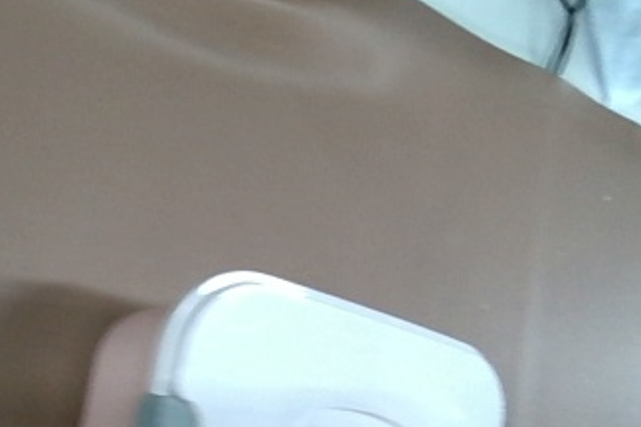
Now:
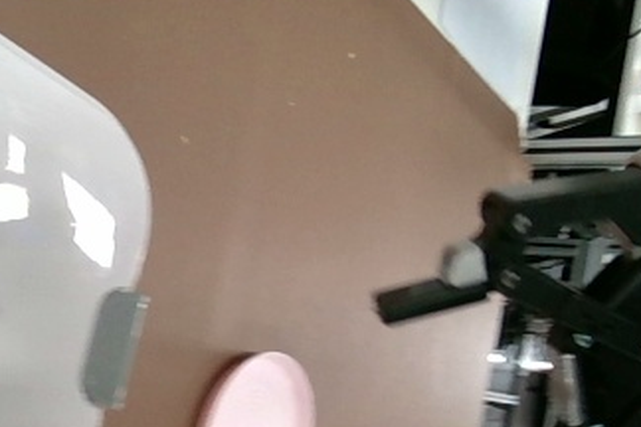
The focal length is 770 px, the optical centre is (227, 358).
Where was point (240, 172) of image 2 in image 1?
[526, 319]
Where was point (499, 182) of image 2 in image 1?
out of view
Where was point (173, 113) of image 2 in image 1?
[476, 290]
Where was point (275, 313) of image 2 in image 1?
[562, 423]
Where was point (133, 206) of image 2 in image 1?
[492, 406]
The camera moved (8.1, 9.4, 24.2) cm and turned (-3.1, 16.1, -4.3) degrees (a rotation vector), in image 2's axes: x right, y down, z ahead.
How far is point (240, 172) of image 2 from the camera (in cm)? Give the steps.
Match in image 1: (526, 319)
Lens distortion: small
Corrected for the turn = (526, 319) rotated by (3.1, -16.1, 4.3) degrees = (300, 294)
Disparity in y = 294 - 172 = 122 px
Pixels from centre = 294 - 358 = -64 px
Depth = (focal length * move down - pixels from centre * move ahead) / disparity = (770 * 9.4 - (-64) * 24.2) / 122 = (7238 - (-1548.8)) / 122 = 8786.8 / 122 = 72.0 cm
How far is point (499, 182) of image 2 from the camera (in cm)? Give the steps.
Match in image 1: out of view, so can't triangulate
Depth by eye ~ 123.4 cm
